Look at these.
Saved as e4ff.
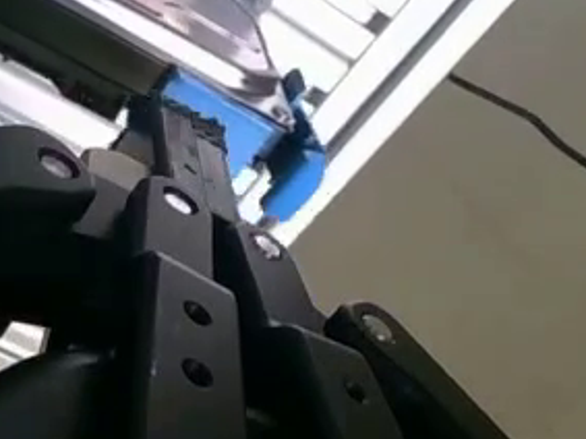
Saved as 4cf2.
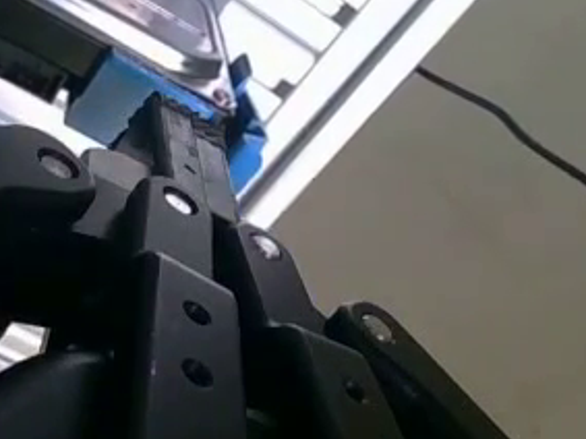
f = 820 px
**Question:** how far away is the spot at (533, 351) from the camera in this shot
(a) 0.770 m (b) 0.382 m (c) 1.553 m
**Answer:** c

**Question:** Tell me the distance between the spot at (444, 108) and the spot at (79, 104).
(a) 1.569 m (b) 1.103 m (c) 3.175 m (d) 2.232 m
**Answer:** b

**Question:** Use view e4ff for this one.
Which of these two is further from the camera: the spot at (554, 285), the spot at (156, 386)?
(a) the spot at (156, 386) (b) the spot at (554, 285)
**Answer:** b

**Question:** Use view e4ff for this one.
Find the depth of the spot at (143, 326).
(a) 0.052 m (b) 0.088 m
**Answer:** b

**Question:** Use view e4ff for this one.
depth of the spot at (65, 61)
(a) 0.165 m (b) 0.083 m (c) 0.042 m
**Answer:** a

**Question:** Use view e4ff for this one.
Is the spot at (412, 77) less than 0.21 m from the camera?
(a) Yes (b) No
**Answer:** b

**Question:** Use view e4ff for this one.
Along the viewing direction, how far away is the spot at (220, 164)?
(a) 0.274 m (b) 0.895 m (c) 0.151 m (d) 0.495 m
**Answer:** c

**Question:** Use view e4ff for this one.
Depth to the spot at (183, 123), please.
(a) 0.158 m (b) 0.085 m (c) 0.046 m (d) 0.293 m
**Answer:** a

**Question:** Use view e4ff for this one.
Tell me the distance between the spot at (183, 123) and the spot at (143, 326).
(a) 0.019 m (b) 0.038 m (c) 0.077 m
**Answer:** c

